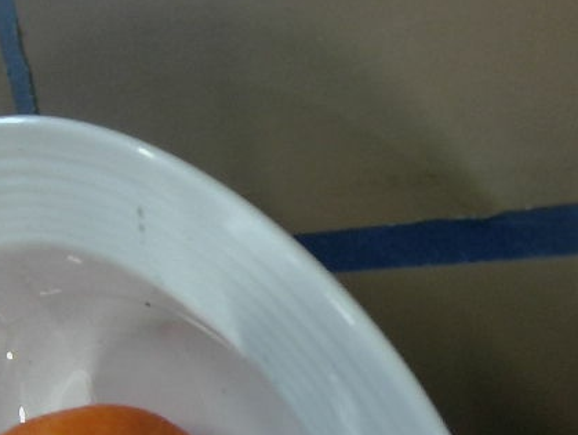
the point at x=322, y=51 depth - 14 cm
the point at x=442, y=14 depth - 12 cm
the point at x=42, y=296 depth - 17 cm
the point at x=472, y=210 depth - 12 cm
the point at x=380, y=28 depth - 13 cm
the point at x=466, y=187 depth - 12 cm
